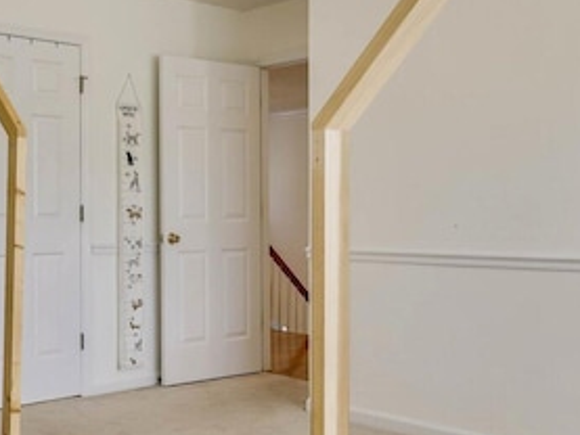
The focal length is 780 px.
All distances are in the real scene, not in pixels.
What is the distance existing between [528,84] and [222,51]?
2287 mm

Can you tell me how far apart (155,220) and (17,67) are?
4.15ft

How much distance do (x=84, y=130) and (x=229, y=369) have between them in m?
1.80

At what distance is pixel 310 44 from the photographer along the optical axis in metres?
4.22

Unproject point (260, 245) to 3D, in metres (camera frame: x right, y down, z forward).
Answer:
(-0.21, 0.19, 5.30)

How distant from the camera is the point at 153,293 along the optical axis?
4.76 metres

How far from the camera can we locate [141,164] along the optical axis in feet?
15.4

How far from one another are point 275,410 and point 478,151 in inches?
65.4

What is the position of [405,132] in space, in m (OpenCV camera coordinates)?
(0.54, -0.41, 3.92)

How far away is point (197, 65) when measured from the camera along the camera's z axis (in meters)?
4.89

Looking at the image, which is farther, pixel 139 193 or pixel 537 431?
pixel 139 193

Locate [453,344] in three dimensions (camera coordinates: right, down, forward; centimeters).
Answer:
(73, 58, 373)

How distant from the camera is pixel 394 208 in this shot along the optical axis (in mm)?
3954

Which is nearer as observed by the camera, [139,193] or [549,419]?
[549,419]

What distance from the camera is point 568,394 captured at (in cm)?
336

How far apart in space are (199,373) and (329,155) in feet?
12.3

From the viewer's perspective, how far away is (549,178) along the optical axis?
3456 mm

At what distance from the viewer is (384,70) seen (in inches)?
52.6

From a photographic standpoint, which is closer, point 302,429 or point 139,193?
point 302,429

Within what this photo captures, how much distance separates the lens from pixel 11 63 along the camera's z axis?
4056 millimetres

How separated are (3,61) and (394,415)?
107 inches
